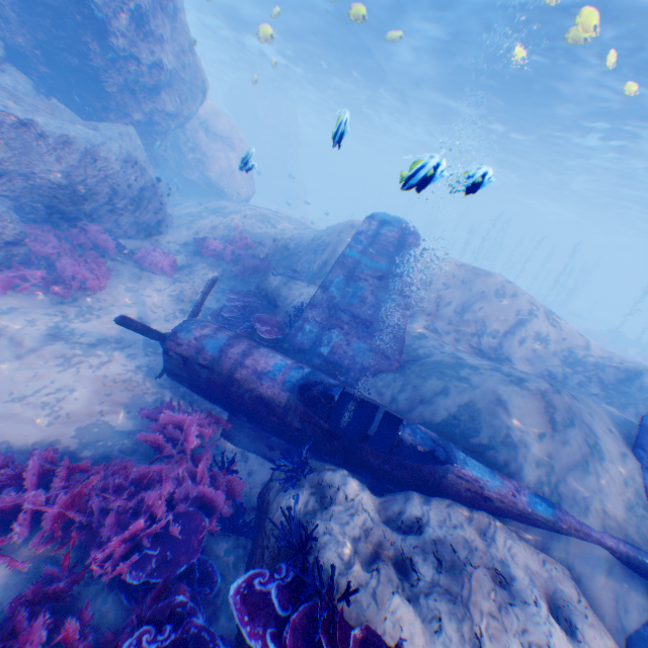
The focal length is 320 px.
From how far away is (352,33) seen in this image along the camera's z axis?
19531mm

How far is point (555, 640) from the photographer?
10.7ft

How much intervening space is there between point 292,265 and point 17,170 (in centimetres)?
808

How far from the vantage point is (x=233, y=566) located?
4.56 metres

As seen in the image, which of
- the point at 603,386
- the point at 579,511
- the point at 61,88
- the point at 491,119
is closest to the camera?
the point at 579,511

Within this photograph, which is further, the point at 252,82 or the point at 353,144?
the point at 353,144

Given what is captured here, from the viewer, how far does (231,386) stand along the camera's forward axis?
5.86 m

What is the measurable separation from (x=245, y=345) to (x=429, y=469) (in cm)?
380

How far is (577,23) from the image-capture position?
8.32 metres

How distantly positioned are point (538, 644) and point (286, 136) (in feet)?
167

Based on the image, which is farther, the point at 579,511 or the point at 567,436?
the point at 567,436

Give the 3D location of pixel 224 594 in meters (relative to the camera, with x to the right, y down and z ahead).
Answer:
(-1.31, 3.55, 4.25)

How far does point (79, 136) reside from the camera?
893 cm

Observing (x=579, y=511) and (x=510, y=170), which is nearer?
(x=579, y=511)

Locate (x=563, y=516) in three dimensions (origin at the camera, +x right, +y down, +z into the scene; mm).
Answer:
(3308, 2665, 4477)

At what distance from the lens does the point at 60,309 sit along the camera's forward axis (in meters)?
7.67

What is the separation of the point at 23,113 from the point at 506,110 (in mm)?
26460

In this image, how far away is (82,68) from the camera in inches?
379

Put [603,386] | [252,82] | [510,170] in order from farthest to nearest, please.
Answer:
[510,170] > [252,82] > [603,386]

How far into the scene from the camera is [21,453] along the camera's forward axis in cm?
474

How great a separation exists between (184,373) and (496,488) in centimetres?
562

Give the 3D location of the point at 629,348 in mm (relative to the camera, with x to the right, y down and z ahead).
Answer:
(28383, 2306, 30125)

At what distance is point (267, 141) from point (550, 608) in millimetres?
50455
